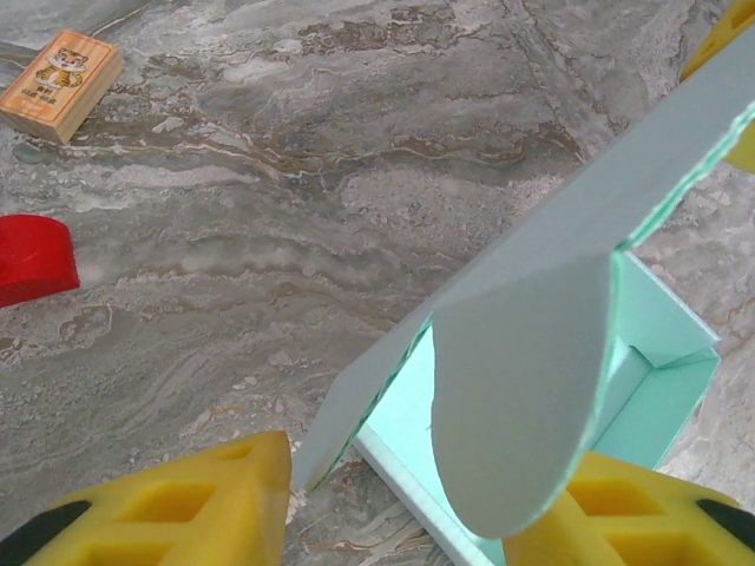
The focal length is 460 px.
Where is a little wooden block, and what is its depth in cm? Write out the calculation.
Pixel: (59, 85)
Endpoints: (24, 132), (96, 38)
Apparent size = √((96 - 24)² + (132 - 38)²) = 118 px
True size ≈ 6.3 cm
Depth = focal length · true size / apparent size = 460 · 6.3 / 118 = 24.6 cm
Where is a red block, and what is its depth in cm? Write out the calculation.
Pixel: (30, 260)
Endpoints: (40, 216), (40, 297)
Apparent size = 297 - 216 = 81 px
True size ≈ 3.5 cm
Depth = focal length · true size / apparent size = 460 · 3.5 / 81 = 19.9 cm
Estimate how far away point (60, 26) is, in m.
0.259
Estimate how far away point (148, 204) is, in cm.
22.8
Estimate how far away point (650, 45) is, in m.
0.368
